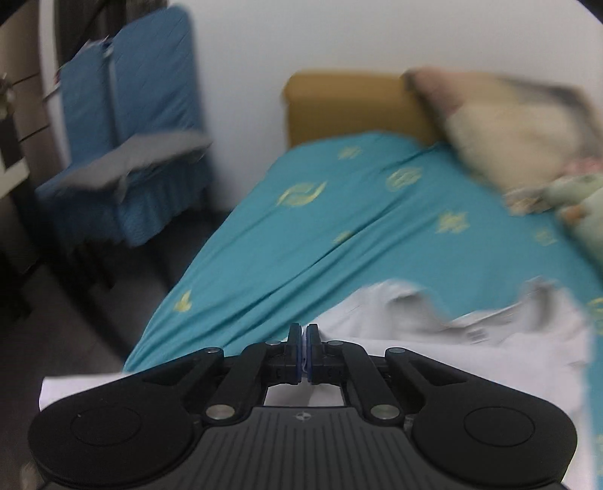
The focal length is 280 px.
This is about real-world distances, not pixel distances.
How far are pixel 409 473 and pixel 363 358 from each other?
5.2 centimetres

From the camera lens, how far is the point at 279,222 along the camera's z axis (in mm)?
333

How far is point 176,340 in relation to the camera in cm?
21.6

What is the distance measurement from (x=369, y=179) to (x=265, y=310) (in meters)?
0.28

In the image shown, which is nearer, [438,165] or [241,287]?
[241,287]

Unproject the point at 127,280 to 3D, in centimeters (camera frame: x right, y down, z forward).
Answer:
(-64.9, 6.4, 88.6)

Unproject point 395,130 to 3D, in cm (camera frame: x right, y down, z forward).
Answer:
(22.3, -32.3, 60.8)

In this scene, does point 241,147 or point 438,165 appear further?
point 241,147

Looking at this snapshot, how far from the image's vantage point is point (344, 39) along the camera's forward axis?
0.60m

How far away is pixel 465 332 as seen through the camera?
0.597ft

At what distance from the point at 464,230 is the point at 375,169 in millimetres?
194

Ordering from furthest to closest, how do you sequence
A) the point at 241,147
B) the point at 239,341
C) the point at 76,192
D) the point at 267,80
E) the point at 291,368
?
the point at 241,147 → the point at 267,80 → the point at 76,192 → the point at 239,341 → the point at 291,368

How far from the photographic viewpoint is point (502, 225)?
326 millimetres

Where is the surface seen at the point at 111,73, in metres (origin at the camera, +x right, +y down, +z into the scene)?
(-0.729, -0.718, 0.685)

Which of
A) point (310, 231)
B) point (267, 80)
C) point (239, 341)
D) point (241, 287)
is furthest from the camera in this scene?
point (267, 80)

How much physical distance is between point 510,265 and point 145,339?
0.40m

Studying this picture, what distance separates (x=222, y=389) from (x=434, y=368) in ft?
0.21

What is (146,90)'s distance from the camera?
727mm

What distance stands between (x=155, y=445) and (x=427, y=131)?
2.392ft

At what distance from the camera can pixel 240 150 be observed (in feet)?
2.96

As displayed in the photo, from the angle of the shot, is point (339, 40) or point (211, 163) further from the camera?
point (211, 163)

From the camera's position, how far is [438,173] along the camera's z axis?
1.459 ft

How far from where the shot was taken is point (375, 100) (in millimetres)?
584
